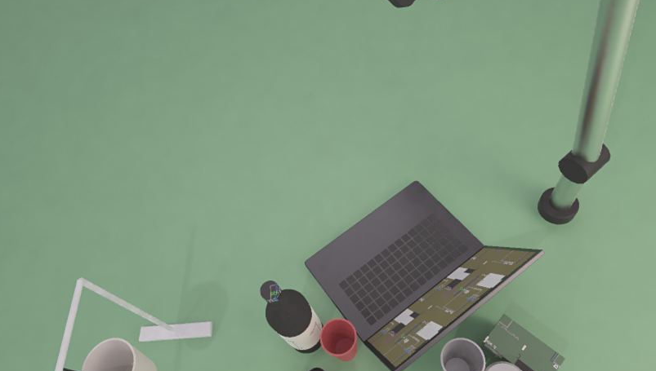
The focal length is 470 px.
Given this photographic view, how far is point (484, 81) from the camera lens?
122.8 centimetres

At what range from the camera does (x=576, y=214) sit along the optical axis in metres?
1.011

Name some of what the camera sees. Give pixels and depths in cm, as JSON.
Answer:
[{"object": "box", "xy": [521, 351], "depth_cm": 82.5}, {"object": "laptop", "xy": [412, 275], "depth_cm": 98.7}, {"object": "cup", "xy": [339, 339], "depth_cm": 94.8}]

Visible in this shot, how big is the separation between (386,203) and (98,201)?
74.6 centimetres

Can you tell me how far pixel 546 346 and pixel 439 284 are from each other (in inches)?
8.64

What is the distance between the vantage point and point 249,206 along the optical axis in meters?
1.148

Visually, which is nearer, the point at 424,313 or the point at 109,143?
the point at 424,313

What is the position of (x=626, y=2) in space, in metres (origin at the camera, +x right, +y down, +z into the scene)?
(0.376, -0.231, 0.592)

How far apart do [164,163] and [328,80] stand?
1.638 feet

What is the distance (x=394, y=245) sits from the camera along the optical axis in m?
1.027

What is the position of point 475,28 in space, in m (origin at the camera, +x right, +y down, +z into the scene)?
(0.415, -0.443, 1.327)

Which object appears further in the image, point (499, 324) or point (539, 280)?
point (539, 280)

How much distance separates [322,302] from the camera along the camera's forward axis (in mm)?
1000

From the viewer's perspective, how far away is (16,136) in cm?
139.2

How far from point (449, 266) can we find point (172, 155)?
77.1 centimetres

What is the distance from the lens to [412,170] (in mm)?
1129

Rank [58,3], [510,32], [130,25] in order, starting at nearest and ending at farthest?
[510,32]
[130,25]
[58,3]

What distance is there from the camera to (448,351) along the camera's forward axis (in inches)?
33.27
